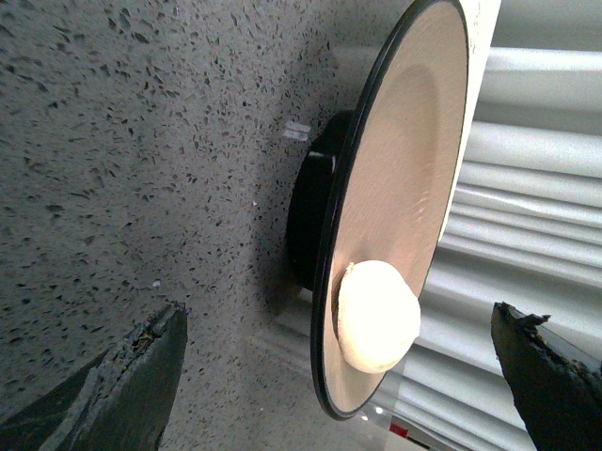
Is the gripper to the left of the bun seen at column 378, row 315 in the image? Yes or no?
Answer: Yes.
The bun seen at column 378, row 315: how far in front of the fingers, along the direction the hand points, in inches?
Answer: About 2.2 inches.
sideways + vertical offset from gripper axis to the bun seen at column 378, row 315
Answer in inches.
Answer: Right by 1.1 inches / down by 2.1 inches.
